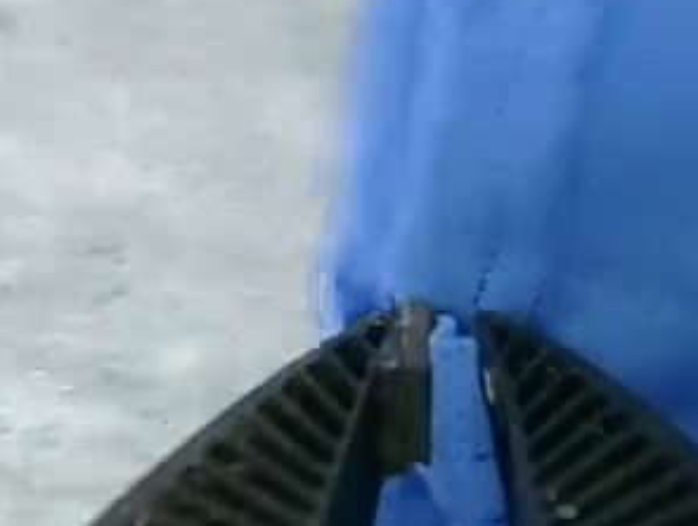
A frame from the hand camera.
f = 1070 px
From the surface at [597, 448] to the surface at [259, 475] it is thirty-one millimetres.
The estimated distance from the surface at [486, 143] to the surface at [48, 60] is fifty-four millimetres.
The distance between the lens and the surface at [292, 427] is one hundred seven millimetres.
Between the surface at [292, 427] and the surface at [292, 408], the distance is two millimetres.
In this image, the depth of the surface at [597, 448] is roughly one hundred millimetres.
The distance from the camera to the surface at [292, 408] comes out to one hundred eight millimetres.
